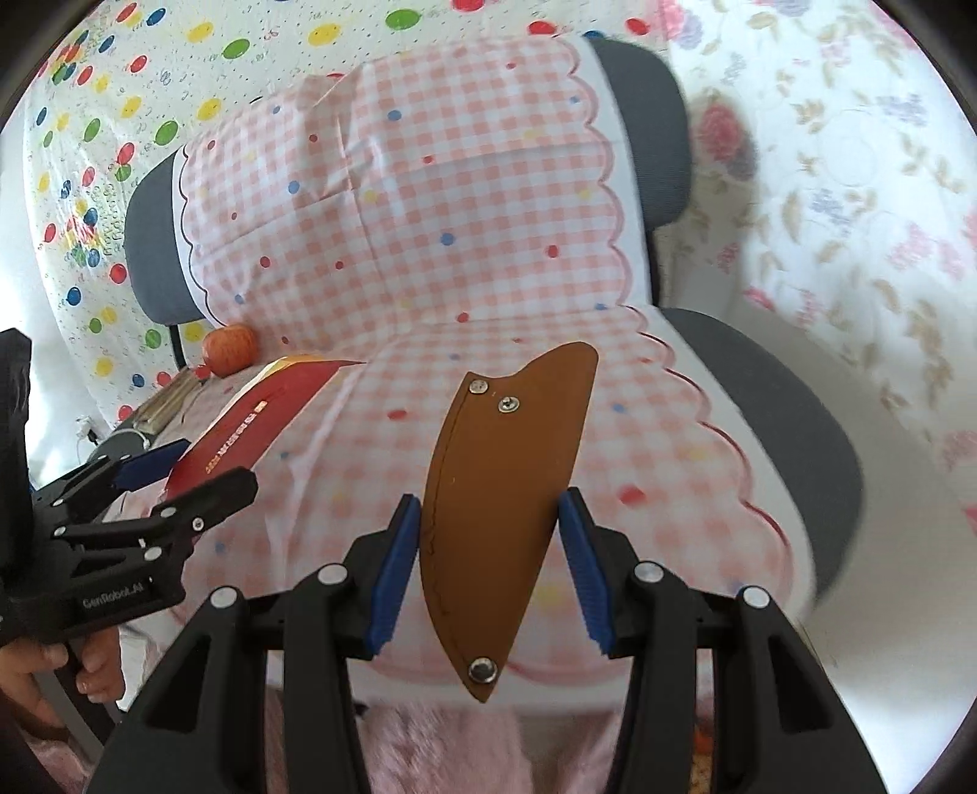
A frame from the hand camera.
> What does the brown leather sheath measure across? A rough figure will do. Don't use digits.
five centimetres
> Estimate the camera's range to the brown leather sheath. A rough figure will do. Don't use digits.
thirteen centimetres
